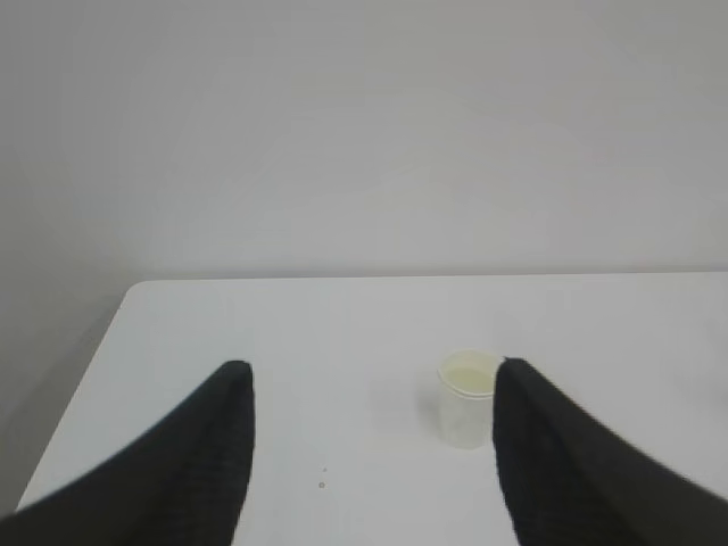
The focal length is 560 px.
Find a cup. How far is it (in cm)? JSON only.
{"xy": [466, 374], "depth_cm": 62.6}
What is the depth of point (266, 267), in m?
0.891
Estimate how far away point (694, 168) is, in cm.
84.3
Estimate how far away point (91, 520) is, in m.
0.065
